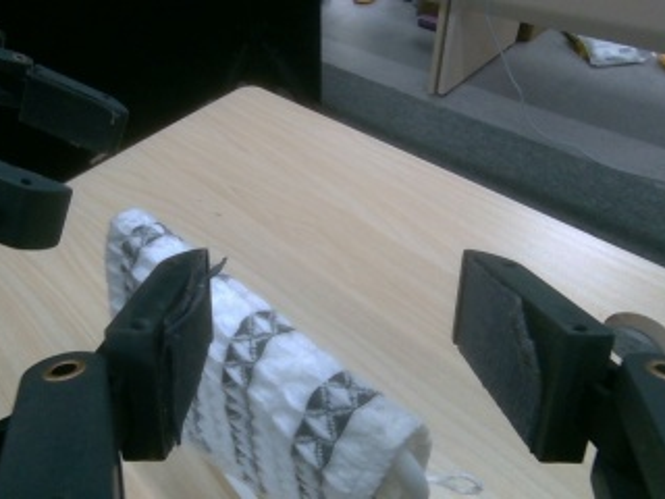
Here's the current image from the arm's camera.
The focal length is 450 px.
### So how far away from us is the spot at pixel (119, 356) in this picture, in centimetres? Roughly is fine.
approx. 6 centimetres

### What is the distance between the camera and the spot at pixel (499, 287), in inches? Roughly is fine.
approx. 3 inches

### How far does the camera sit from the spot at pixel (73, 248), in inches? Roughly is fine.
approx. 17 inches

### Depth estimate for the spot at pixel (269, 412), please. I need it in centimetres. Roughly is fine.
approx. 14 centimetres

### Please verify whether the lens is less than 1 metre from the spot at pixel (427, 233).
yes

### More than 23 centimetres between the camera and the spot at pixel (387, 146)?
yes

